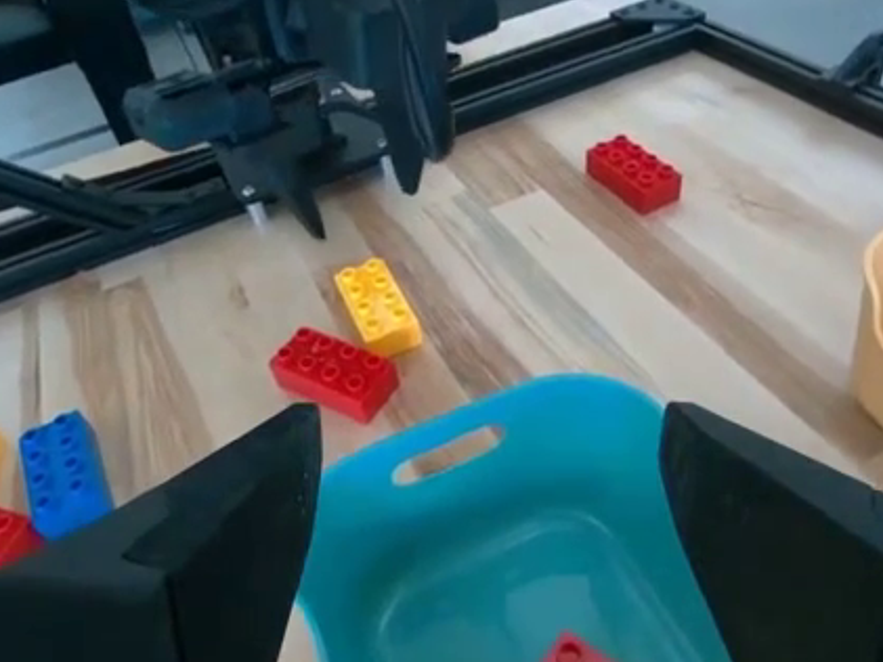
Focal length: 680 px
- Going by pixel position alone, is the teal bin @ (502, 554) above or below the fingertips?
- below
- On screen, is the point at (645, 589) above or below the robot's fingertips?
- below
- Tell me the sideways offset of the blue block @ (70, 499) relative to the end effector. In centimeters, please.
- 18.2 centimeters to the left
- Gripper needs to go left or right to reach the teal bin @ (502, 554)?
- right
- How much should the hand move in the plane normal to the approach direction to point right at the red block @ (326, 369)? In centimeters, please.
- 6.6 centimeters to the left, 9.7 centimeters down
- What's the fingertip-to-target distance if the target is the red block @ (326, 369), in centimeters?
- about 26.0 centimeters
